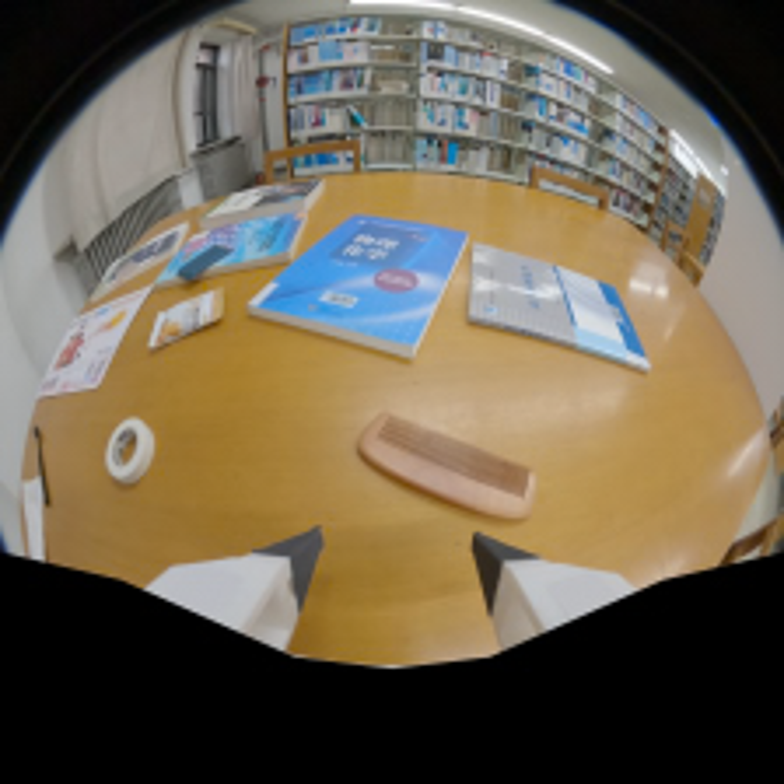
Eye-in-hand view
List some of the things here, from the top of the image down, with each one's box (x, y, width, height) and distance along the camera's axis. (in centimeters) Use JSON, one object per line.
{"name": "wooden chair", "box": [266, 136, 94, 50], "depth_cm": 82.0}
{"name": "wooden chair", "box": [528, 168, 81, 42], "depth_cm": 77.1}
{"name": "blue book", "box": [154, 214, 154, 73], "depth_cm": 42.5}
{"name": "blue book", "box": [248, 217, 221, 140], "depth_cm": 35.0}
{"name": "wooden comb", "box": [360, 413, 176, 105], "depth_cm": 22.4}

